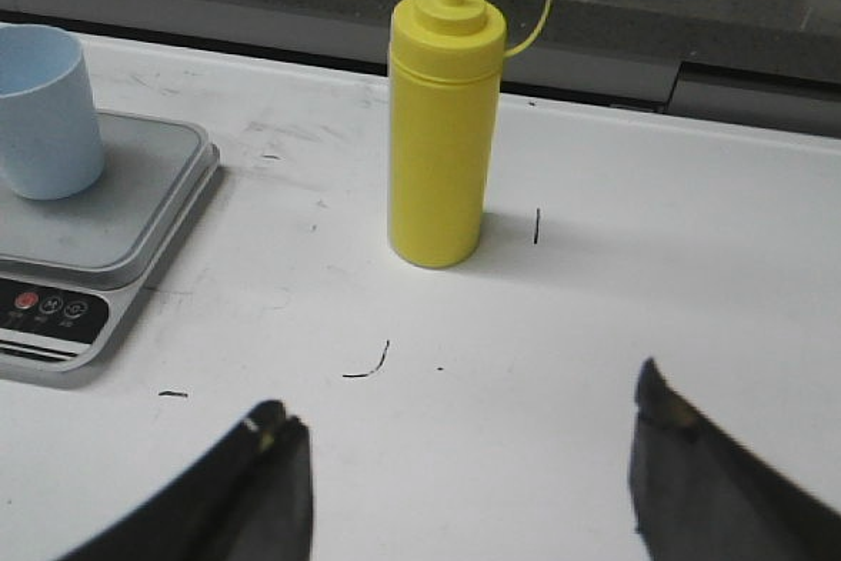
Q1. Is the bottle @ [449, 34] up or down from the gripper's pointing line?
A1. up

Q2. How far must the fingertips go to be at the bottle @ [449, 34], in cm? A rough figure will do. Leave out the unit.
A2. 27

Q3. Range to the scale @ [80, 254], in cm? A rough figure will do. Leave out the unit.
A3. 41

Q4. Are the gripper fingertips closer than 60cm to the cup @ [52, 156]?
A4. yes

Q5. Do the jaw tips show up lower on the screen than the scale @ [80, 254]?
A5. yes

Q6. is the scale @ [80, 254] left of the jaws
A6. yes

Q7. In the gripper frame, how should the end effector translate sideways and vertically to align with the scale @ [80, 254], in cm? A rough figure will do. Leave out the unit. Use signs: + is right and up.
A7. [-22, -7]

